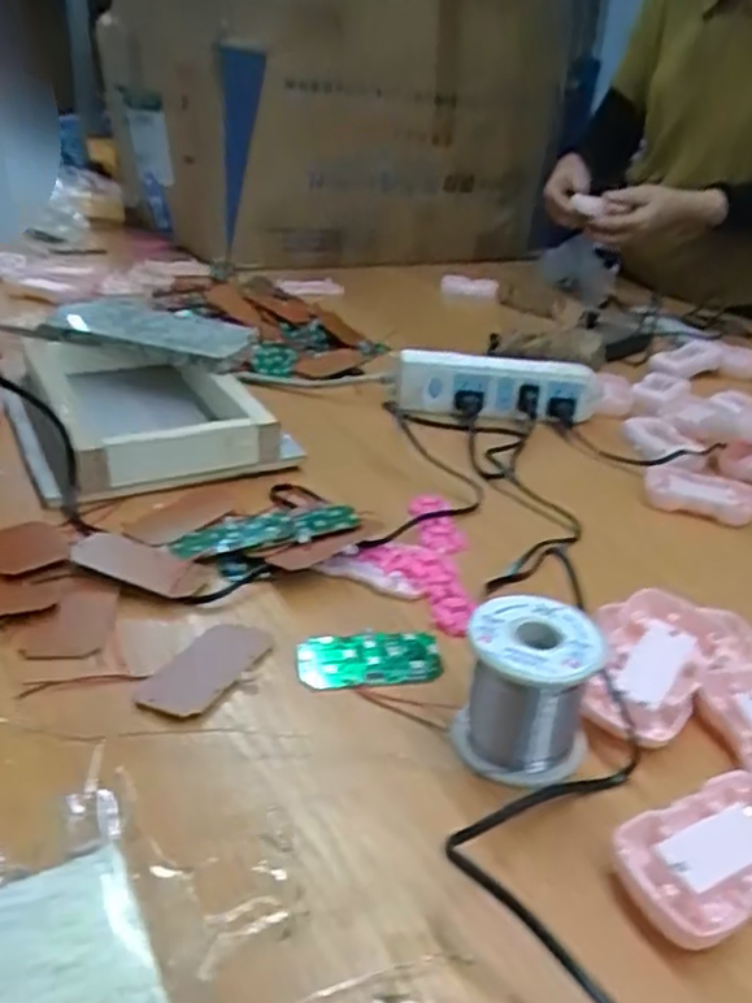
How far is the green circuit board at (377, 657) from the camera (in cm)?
43.3
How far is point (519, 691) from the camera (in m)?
0.352
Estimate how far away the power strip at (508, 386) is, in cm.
77.3
